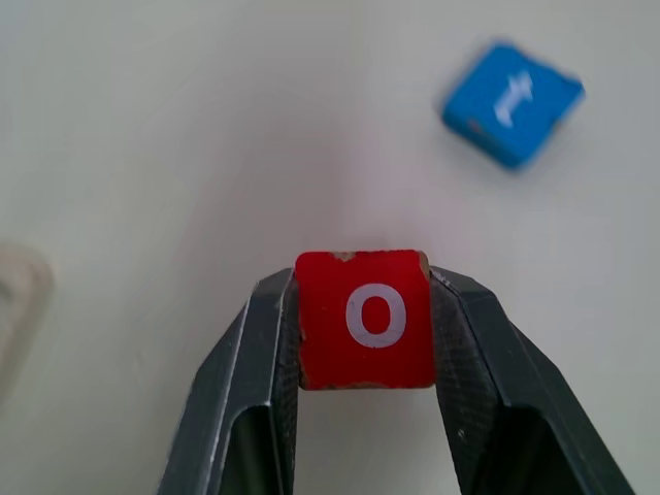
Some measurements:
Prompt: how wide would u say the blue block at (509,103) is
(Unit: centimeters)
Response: 3.2 centimetres, roughly.

